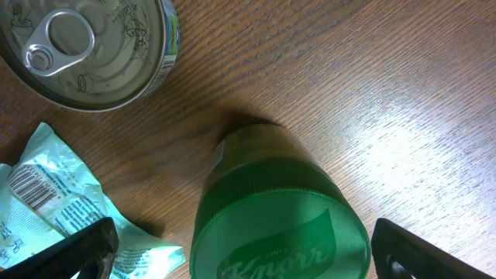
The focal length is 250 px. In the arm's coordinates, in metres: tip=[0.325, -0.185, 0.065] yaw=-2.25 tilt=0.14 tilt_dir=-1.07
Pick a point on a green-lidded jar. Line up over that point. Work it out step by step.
Green-lidded jar: pixel (280, 229)
Where the gripper would land: (245, 230)
Gap right in the picture ≈ 0.011 m
Gap up in the picture ≈ 0.007 m
Picture right, in the arm's axes = (cos(yaw), sin(yaw)) = (cos(-2.25), sin(-2.25)) = (-0.628, -0.778)
Picture up, in the arm's axes = (-sin(yaw), cos(yaw)) = (0.778, -0.628)
Move = gap right × picture right + gap up × picture up = 0.011 × (-0.628, -0.778) + 0.007 × (0.778, -0.628) = (-0.001, -0.013) m
Target = tip + move = (0.325, -0.185) + (-0.001, -0.013) = (0.324, -0.198) m
Length of the move = √((-0.001)² + (-0.013)²) = 0.013 m
Lined up before the move (within 0.02 m)? 0.013 < 0.02, so yes
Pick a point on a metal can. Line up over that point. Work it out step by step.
Metal can: pixel (90, 49)
Where the gripper would land: (245, 230)
Gap right in the picture ≈ -0.070 m
Gap up in the picture ≈ 0.066 m
Picture right, in the arm's axes = (cos(yaw), sin(yaw)) = (cos(-2.25), sin(-2.25)) = (-0.628, -0.778)
Picture up, in the arm's axes = (-sin(yaw), cos(yaw)) = (0.778, -0.628)
Move = gap right × picture right + gap up × picture up = -0.070 × (-0.628, -0.778) + 0.066 × (0.778, -0.628) = (0.095, 0.013) m
Target = tip + move = (0.325, -0.185) + (0.095, 0.013) = (0.420, -0.172) m
Length of the move = √(0.095² + 0.013²) = 0.096 m
Lined up before the move (within 0.02 m)? 0.096 ≥ 0.02, so no
